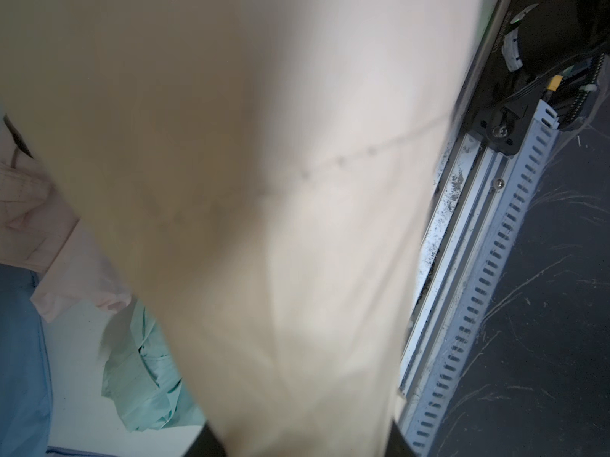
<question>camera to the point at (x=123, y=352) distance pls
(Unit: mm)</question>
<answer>176mm</answer>
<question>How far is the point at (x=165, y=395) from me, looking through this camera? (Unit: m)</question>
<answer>0.188m</answer>
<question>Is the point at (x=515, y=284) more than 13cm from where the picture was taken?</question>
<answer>Yes</answer>
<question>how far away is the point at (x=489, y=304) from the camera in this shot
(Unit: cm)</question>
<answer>29.7cm</answer>
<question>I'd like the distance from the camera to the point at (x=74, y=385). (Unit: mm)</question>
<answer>214mm</answer>
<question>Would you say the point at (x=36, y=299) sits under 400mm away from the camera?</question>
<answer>Yes</answer>
